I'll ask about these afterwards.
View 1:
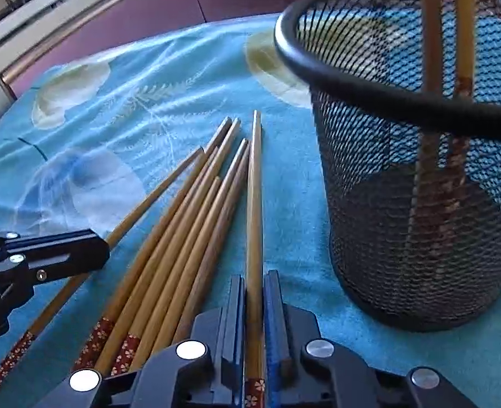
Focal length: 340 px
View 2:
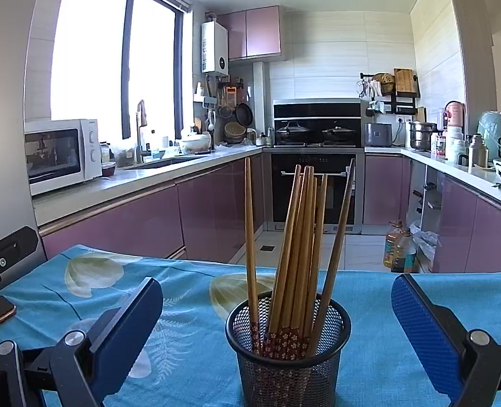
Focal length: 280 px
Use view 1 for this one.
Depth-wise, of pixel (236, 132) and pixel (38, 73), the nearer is pixel (236, 132).
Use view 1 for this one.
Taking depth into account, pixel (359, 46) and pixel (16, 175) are 0.311 m apart.
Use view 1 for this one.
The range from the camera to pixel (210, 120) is 0.230 m.
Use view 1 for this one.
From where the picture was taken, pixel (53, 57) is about 0.605 m away.
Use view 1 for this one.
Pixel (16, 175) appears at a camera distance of 0.270 m.
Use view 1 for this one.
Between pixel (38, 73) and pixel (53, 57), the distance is 0.055 m.
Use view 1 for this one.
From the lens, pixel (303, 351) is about 0.079 m away.
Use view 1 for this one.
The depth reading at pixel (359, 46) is 0.102 m.
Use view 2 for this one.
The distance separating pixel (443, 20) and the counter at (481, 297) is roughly 2.154 m.
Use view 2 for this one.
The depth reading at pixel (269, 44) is 2.512 m.
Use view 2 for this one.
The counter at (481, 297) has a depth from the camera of 0.282 m.
